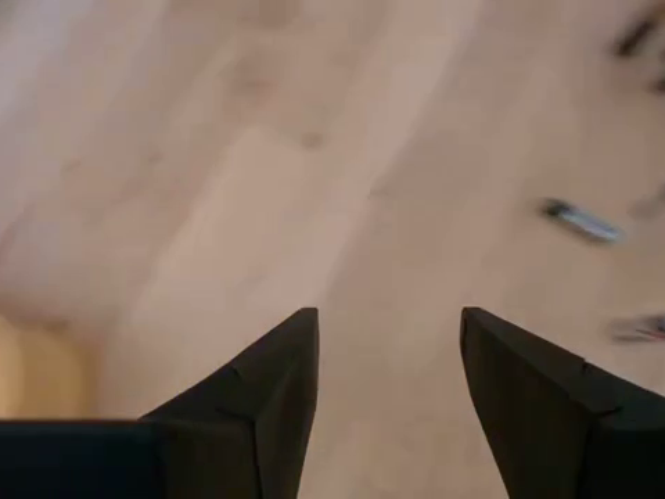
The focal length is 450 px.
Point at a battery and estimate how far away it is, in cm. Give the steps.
Pixel: (577, 219)
Opposite edges: (546, 204), (619, 240)
Size in pixels = √((619 - 546)² + (240 - 204)²) = 81 px
Real size ≈ 4.9 cm
Distance = focal length × real size / size in pixels = 450 × 4.9 / 81 = 27.2 cm
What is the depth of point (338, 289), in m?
0.26
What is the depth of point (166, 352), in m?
0.25
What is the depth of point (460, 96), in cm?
28.7
